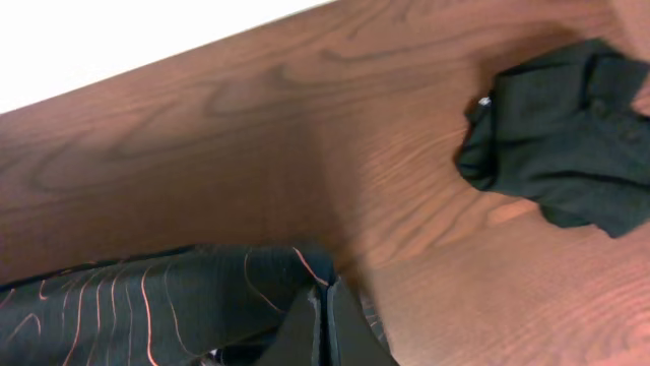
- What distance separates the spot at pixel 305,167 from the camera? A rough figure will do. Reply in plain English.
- The spot at pixel 305,167 sits 16 in from the camera.
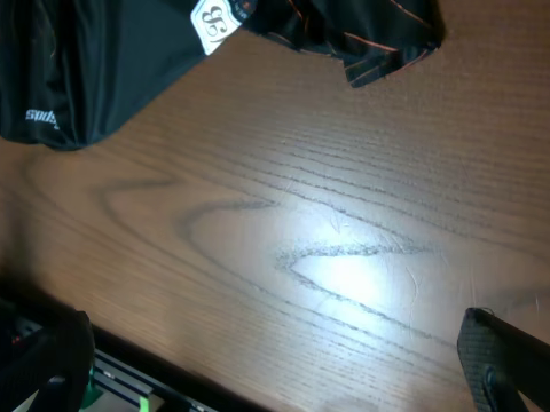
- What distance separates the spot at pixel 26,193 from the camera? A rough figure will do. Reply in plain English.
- The spot at pixel 26,193 sits 16 in from the camera.
